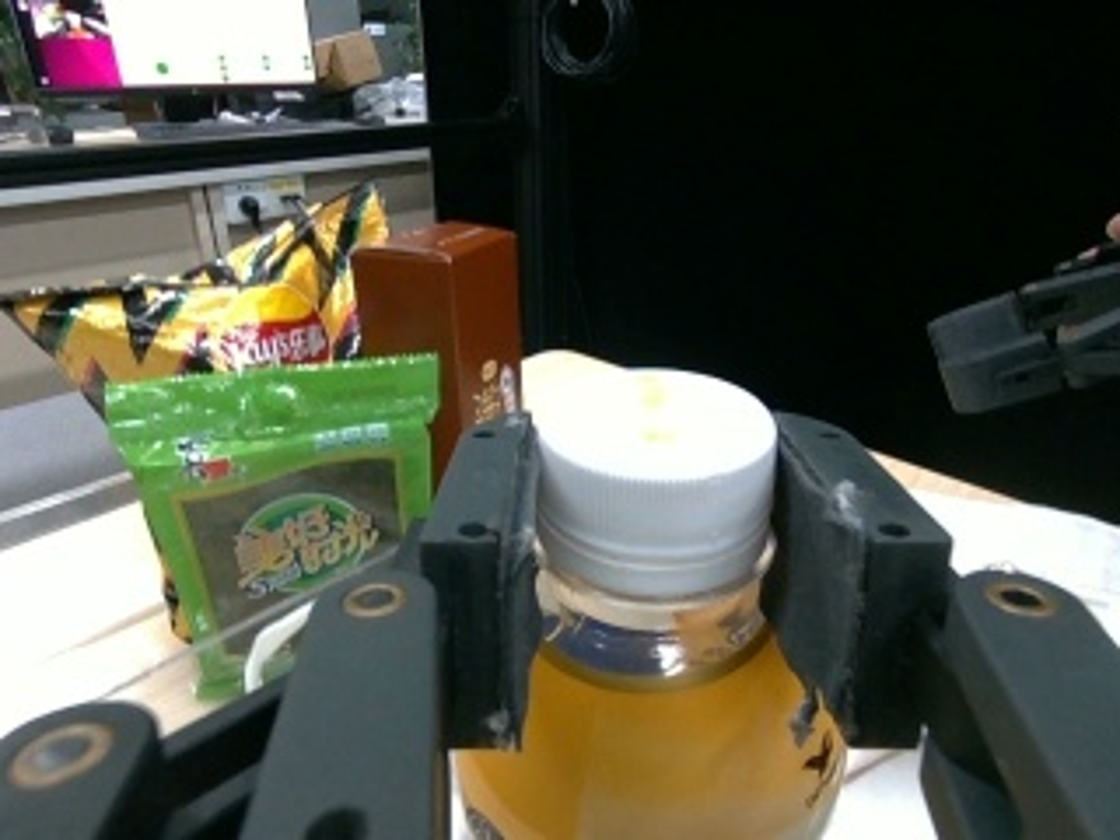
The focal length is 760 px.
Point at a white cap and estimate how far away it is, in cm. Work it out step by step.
Position in the image: (656, 439)
Opposite edges: (540, 483), (771, 483)
Size in pixels = 771 - 540 = 231 px
Actual size: about 2.7 cm
Distance from the camera = focal length * actual size / size in pixels = 760 * 2.7 / 231 = 8.9 cm
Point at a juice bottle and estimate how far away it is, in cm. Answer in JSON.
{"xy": [684, 743], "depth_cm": 8.4}
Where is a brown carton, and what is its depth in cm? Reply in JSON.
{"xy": [435, 278], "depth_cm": 30.2}
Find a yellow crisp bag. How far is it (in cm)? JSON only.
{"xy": [257, 309], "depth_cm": 31.6}
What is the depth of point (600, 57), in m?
1.236
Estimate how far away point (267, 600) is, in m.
0.320
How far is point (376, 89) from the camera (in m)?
1.903
